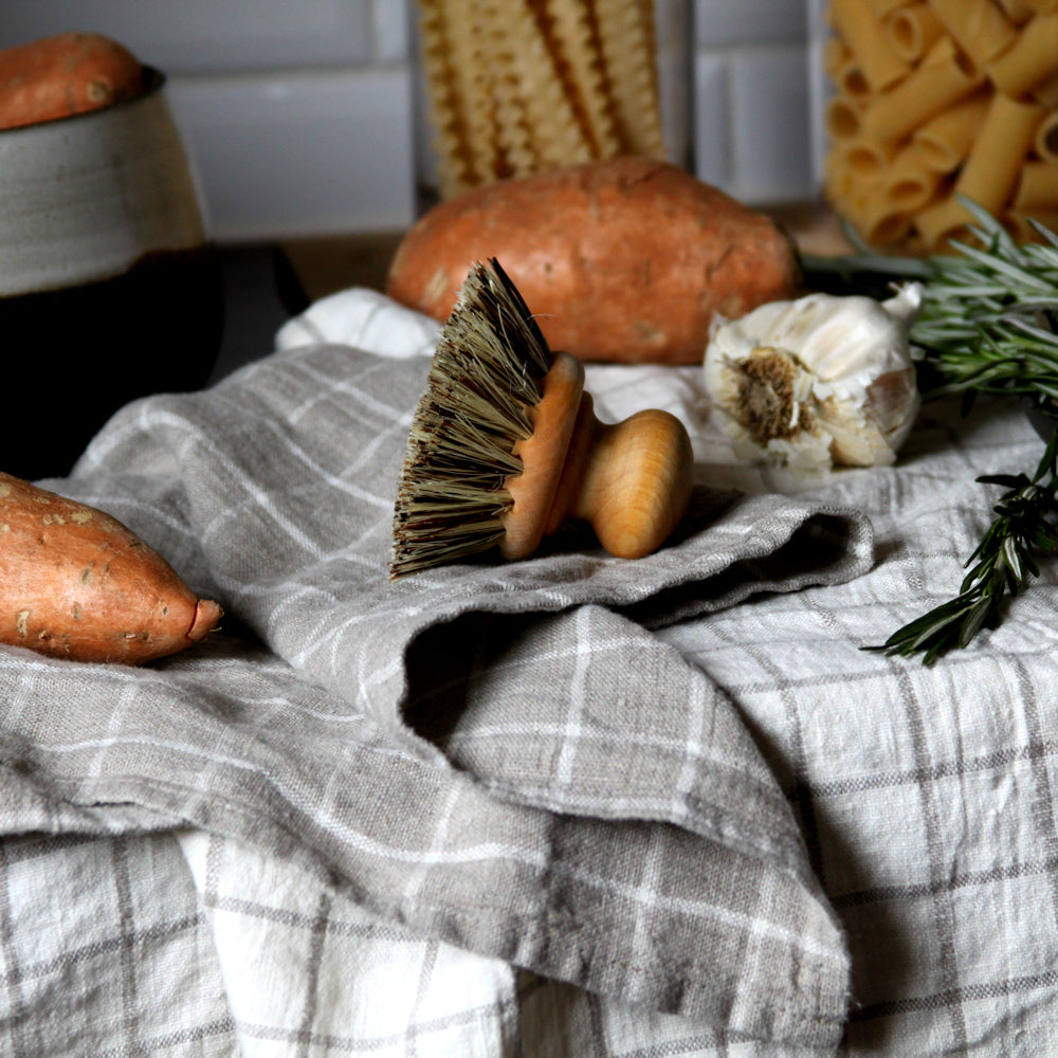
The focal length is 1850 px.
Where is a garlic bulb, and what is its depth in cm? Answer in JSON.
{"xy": [816, 380], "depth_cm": 54.4}
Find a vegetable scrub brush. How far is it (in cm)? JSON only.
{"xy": [526, 445], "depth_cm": 46.5}
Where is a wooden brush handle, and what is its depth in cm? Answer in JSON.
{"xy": [598, 473], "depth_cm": 48.3}
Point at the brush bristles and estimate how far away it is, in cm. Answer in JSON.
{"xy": [469, 424], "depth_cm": 46.1}
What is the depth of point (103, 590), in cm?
45.3
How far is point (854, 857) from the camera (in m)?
0.443
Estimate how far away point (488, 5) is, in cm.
73.2
